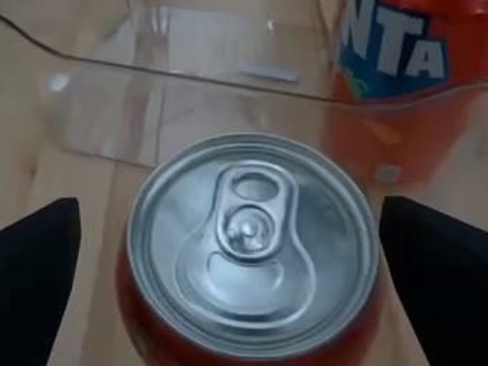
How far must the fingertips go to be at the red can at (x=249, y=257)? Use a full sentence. The gap between the jaw tips and the red can at (x=249, y=257) is about 1.3 centimetres.
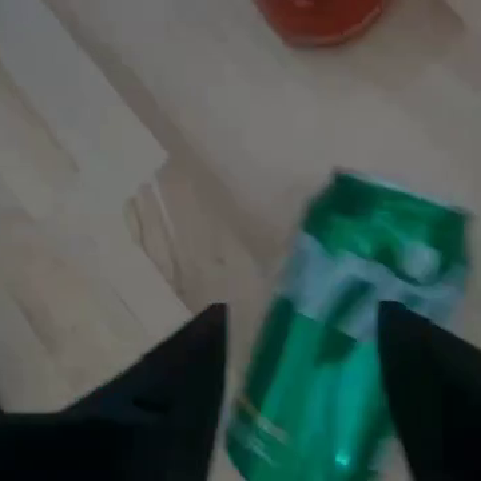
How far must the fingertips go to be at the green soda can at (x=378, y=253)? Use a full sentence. The gap between the jaw tips and the green soda can at (x=378, y=253) is about 4.6 centimetres.
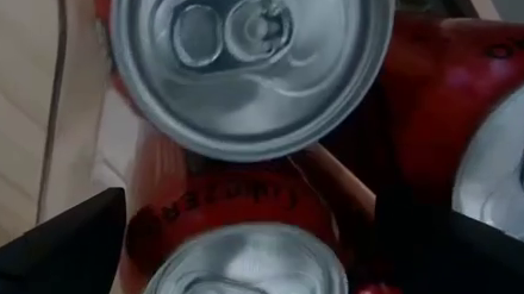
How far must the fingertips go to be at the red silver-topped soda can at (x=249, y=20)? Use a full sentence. The gap between the jaw tips and the red silver-topped soda can at (x=249, y=20) is about 5.4 centimetres.
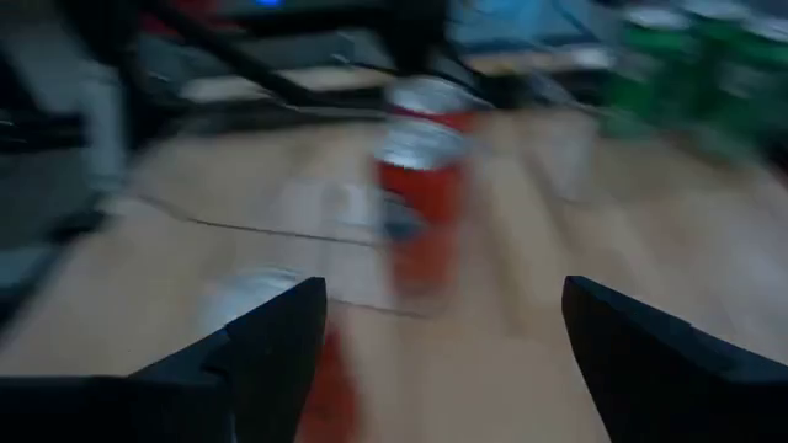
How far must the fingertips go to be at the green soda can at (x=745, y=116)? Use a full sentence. The gap between the jaw tips and the green soda can at (x=745, y=116) is about 43.2 centimetres.
